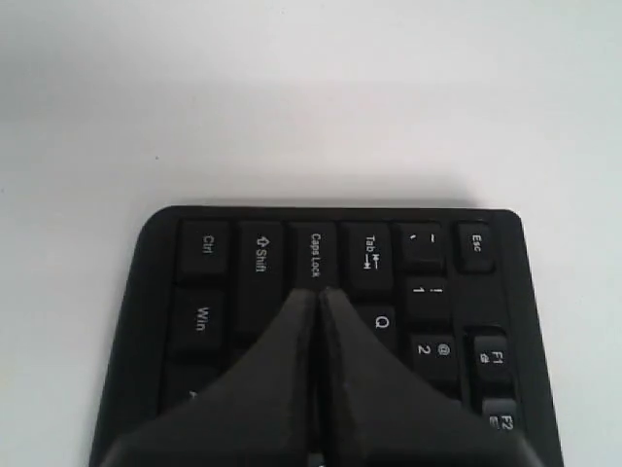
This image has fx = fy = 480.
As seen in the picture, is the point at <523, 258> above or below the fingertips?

Above.

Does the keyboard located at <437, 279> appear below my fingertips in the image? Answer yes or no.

No.

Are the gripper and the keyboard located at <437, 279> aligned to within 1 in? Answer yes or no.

No.

